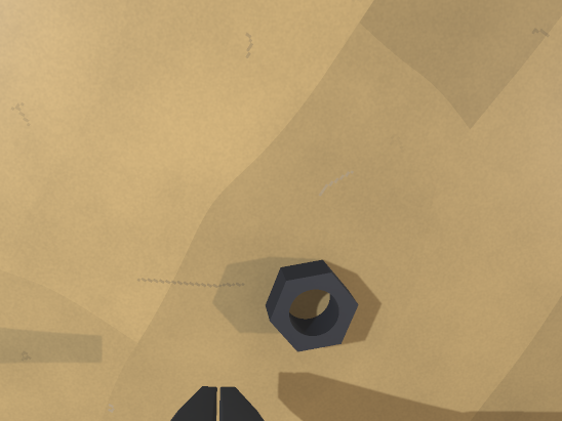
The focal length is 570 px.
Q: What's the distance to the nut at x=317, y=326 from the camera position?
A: 147 millimeters
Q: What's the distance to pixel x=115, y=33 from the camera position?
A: 129 millimeters
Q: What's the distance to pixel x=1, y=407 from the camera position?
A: 146 millimeters
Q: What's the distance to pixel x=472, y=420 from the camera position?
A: 166 millimeters
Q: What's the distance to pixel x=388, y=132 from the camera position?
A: 143 millimeters
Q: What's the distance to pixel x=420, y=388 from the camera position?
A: 162 millimeters
